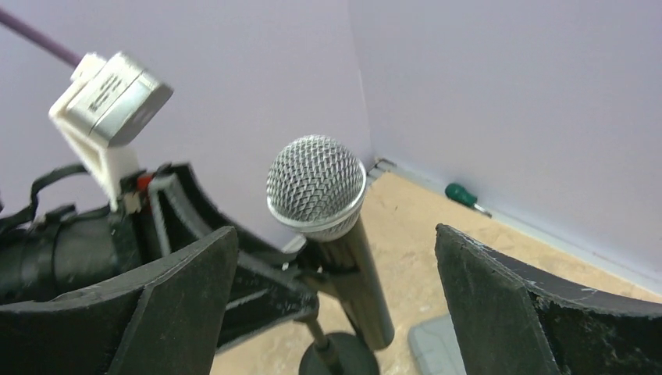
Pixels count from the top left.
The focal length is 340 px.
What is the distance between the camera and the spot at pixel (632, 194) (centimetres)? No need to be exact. Somewhere near 43 cm.
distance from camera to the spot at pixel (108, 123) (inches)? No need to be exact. It's 6 in away.
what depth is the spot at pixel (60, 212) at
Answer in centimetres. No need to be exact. 18 cm, roughly.
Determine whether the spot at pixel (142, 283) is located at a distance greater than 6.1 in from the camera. No.
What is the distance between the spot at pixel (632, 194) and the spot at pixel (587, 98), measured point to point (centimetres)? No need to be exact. Best guess: 14 cm.
